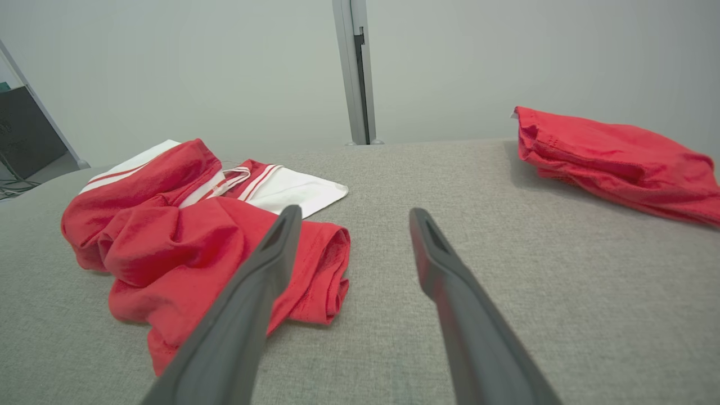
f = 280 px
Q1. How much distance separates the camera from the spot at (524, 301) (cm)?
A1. 17.2 cm

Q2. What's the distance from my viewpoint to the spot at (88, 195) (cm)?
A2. 21.5 cm

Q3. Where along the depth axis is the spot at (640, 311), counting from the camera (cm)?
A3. 15.7 cm

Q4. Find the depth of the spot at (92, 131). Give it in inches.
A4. 32.8 in

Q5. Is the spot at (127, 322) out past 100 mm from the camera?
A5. yes

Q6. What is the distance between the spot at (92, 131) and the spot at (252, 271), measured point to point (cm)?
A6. 113.0 cm

